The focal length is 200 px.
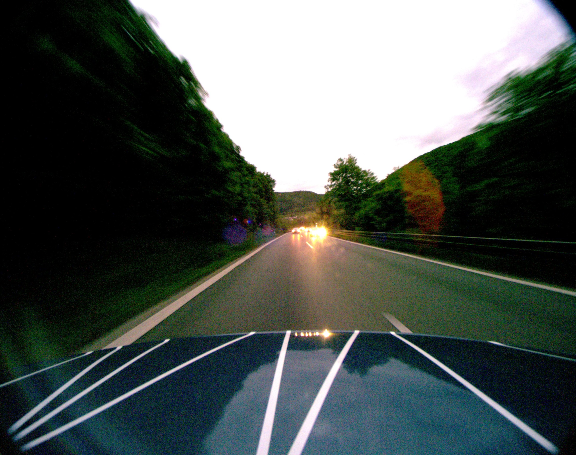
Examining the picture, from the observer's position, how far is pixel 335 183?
41.4 meters

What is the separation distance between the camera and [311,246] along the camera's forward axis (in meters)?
17.4

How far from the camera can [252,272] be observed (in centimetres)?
769

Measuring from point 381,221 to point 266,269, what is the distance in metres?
19.8

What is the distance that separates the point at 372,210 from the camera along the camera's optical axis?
93.8 ft

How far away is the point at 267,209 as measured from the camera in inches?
2208

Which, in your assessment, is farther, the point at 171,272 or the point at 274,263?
the point at 274,263

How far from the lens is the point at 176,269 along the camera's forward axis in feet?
23.9

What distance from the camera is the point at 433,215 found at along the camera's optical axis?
20262mm

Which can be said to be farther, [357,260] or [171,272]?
[357,260]

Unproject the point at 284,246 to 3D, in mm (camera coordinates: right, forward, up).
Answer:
(-409, 18000, -1449)

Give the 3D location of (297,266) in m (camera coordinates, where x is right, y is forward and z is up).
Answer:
(0.35, 8.87, -1.58)

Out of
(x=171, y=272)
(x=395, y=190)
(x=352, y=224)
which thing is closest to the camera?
(x=171, y=272)

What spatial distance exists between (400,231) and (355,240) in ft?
17.8

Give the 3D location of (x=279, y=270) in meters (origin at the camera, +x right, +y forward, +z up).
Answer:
(-0.36, 7.91, -1.58)

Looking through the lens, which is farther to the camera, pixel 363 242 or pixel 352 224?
pixel 352 224

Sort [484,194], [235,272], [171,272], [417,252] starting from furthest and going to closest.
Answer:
[484,194], [417,252], [235,272], [171,272]

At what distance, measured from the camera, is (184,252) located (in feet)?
35.8

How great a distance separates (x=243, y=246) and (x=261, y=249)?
10.5 ft

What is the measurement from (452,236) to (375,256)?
44.3ft

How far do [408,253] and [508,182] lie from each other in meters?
11.5

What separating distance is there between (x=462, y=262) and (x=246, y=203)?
95.6 feet

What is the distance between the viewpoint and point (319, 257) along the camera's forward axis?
11.0m
